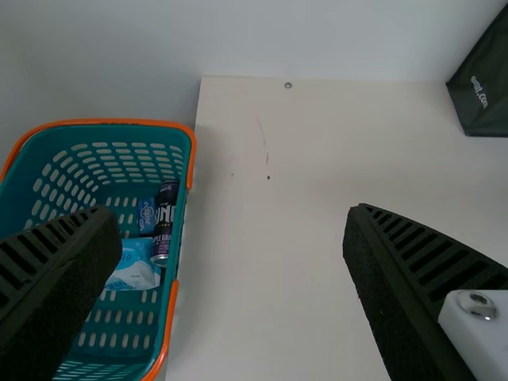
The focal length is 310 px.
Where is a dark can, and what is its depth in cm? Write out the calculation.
Location: (167, 198)
Edge pixels: (156, 264), (168, 181)
Size in pixels = √((168 - 156)² + (264 - 181)²) = 84 px
Actual size ≈ 15.8 cm
Distance from the camera = focal length · actual size / size in pixels = 310 · 15.8 / 84 = 58.3 cm
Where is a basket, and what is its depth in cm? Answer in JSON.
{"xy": [67, 166], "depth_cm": 54.0}
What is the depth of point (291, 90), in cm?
59.3
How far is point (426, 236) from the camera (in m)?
0.087
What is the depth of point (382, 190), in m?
0.495
